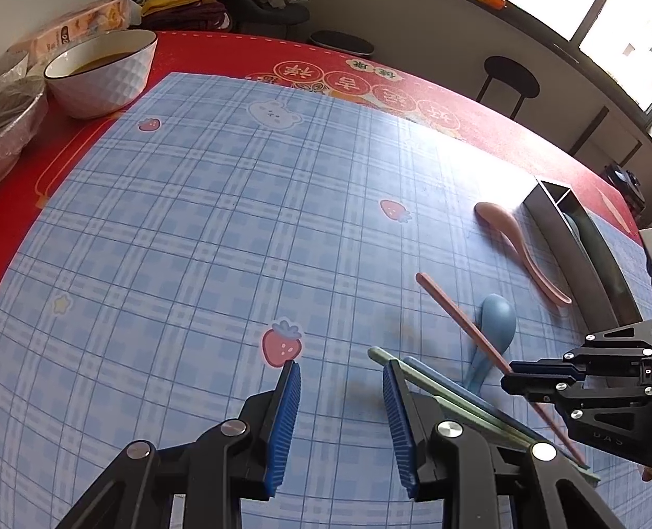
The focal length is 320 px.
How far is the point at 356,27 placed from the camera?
0.964 metres

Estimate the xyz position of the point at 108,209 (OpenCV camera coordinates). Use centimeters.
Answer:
(-17.7, -4.8, 21.7)

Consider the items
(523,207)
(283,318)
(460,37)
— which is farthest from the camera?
(460,37)

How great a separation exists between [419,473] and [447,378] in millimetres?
144

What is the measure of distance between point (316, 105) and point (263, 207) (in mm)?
186

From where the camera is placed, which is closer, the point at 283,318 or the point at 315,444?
the point at 315,444

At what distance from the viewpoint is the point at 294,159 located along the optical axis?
289 mm

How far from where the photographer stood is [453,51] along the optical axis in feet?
3.192

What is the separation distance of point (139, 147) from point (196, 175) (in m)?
0.082

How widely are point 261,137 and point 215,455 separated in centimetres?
29.4

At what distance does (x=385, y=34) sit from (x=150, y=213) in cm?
117.1

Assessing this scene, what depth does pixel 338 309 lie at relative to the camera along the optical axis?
0.703ft

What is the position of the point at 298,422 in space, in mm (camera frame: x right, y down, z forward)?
(-16, 90, 168)

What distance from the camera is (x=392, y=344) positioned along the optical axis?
0.684 feet

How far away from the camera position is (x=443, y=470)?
6.2cm

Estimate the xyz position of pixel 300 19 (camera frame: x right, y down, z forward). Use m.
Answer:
(-0.090, -0.803, 0.821)

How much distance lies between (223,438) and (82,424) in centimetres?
14.4

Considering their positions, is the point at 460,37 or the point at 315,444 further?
the point at 460,37

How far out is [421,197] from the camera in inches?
11.82

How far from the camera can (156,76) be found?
1.127ft

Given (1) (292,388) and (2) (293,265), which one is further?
(2) (293,265)

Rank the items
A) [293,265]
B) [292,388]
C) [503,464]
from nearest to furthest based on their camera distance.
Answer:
[503,464], [292,388], [293,265]

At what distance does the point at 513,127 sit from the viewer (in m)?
0.508
